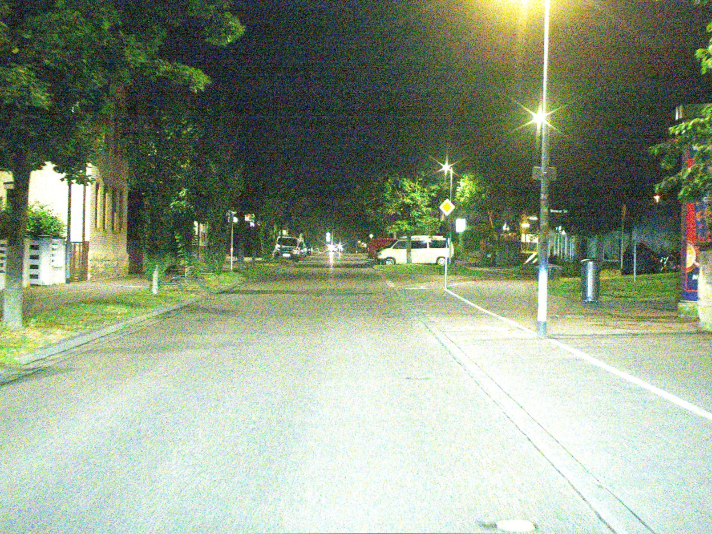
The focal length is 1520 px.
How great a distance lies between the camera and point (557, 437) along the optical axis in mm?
11951

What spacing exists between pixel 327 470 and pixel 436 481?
0.81 m

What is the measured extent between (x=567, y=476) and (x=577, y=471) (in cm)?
8

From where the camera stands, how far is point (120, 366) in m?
19.3

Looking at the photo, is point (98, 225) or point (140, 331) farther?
point (98, 225)

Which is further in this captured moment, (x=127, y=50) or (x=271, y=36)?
(x=271, y=36)

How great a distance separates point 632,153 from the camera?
72.5 m

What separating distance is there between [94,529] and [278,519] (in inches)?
40.9

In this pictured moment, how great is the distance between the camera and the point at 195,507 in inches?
353

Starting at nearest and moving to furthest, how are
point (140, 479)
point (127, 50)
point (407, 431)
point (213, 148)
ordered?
point (140, 479)
point (407, 431)
point (127, 50)
point (213, 148)

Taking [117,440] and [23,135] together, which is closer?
[117,440]

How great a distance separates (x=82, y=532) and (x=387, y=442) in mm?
4149

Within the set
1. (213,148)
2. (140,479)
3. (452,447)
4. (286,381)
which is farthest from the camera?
(213,148)

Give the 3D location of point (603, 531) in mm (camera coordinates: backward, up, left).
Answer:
(-8238, -1424, -1341)

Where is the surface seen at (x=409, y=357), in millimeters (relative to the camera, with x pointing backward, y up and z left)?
(-21134, -1241, -734)

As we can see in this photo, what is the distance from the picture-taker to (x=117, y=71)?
23.2 metres

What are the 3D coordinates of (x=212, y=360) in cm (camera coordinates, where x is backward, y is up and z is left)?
(-2047, -125, 192)

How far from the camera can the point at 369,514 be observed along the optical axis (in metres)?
8.81

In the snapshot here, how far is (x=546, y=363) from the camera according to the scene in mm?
19128

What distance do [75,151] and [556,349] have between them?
291 inches

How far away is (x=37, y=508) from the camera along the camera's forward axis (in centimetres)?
891

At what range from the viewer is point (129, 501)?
915 centimetres

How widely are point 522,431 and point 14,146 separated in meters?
12.2
